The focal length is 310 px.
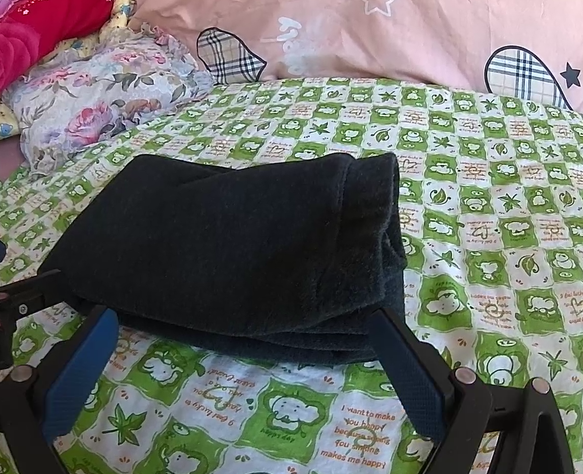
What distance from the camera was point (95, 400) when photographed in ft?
0.468

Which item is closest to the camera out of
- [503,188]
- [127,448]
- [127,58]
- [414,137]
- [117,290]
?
[127,448]

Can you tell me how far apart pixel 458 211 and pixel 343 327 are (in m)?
0.197

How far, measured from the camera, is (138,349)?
17.3 cm

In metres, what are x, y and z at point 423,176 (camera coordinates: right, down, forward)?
(0.142, -0.062, 0.309)

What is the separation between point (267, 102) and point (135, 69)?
291 mm

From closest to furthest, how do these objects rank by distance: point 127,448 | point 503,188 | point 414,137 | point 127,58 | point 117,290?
point 127,448 → point 117,290 → point 503,188 → point 414,137 → point 127,58

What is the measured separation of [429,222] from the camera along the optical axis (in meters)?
0.259

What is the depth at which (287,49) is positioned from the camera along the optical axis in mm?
461

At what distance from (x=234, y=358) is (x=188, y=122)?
0.409m

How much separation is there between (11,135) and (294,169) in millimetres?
581

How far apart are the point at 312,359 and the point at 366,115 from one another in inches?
12.84

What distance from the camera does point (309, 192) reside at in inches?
6.96

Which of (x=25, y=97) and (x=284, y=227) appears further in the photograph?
(x=25, y=97)

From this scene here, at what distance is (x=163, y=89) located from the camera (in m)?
0.519

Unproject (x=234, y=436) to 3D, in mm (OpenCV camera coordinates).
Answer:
(-25, 103, 135)

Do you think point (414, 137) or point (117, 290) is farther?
point (414, 137)

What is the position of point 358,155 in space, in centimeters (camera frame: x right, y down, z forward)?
(7.8, -9.1, 34.3)

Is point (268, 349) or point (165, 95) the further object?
point (165, 95)

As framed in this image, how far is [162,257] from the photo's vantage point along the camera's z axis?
176 millimetres

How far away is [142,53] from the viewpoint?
0.513 metres

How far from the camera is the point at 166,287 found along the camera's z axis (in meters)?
0.164

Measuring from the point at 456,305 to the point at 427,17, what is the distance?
0.419 metres
